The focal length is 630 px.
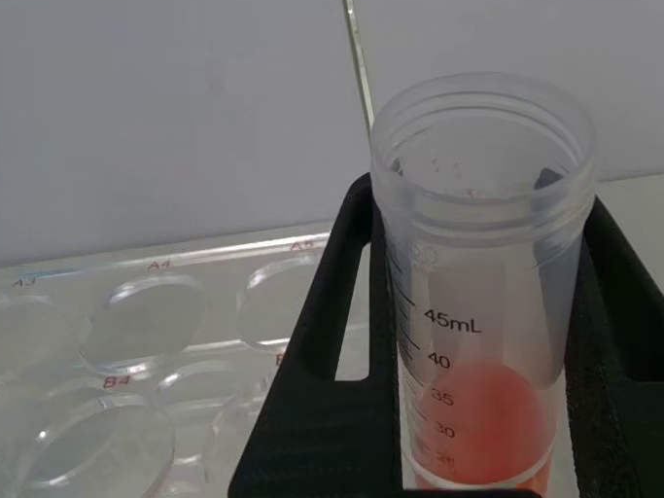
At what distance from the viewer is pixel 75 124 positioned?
0.868 feet

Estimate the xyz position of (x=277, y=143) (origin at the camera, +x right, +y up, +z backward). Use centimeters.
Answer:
(-2.2, 4.5, -26.6)

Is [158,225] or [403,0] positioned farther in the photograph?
[158,225]

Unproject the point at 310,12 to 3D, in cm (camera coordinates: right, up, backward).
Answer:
(-0.7, 8.7, -22.8)

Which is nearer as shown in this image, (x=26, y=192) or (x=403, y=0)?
(x=403, y=0)

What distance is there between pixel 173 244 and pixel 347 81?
0.116 m

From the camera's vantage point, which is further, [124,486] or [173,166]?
[173,166]

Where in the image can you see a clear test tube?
[482, 289]

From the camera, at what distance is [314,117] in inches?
10.11

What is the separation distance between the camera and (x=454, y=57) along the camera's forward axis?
0.784 feet

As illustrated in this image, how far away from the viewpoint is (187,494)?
0.195 m

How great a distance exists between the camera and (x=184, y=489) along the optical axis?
196 mm

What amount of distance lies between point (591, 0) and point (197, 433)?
0.208m

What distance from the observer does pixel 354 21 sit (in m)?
0.230

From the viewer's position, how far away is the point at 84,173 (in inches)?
11.06

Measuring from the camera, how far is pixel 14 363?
0.783 feet

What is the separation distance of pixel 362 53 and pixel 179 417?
14.5 centimetres

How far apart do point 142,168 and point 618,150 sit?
0.690 ft
